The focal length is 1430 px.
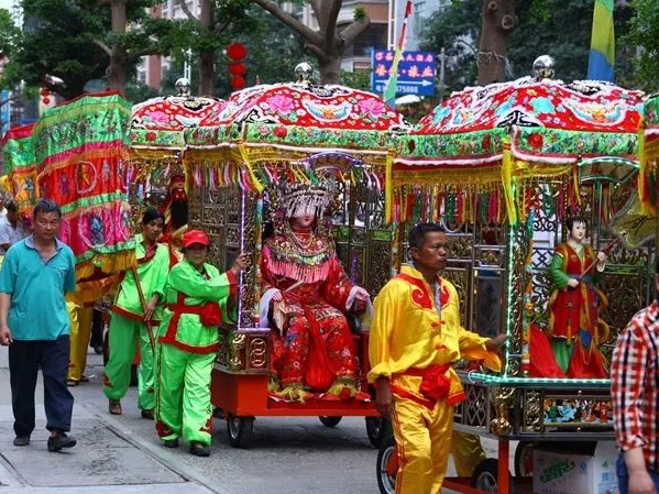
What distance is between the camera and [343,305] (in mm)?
10877

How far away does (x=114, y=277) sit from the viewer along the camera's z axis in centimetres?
1187

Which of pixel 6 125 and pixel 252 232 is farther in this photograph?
pixel 6 125

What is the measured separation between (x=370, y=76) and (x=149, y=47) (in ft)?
51.5

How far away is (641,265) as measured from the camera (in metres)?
8.88

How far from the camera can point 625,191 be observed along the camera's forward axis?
8928 millimetres

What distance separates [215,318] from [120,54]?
55.6 feet

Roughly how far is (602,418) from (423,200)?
1.97m

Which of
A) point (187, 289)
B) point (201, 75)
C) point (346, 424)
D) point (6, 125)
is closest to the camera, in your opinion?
point (187, 289)

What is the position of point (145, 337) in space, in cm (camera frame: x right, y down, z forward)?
(-154, 75, 1189)

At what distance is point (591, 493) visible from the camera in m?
7.78

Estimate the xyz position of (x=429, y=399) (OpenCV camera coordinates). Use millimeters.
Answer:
(518, 791, 7382)

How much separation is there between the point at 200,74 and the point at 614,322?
1579cm

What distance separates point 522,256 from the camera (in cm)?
806

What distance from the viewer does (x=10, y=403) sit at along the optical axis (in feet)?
40.2

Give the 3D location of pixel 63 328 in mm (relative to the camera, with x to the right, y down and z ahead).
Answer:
(-1817, 556, 9699)

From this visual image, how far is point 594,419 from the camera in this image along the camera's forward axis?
8045 mm

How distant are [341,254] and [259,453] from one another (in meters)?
2.15

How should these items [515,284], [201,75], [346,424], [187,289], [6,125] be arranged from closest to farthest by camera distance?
[515,284], [187,289], [346,424], [201,75], [6,125]

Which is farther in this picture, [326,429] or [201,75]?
[201,75]

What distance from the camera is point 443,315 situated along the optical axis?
749cm

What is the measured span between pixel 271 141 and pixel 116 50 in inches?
636

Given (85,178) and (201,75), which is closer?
(85,178)
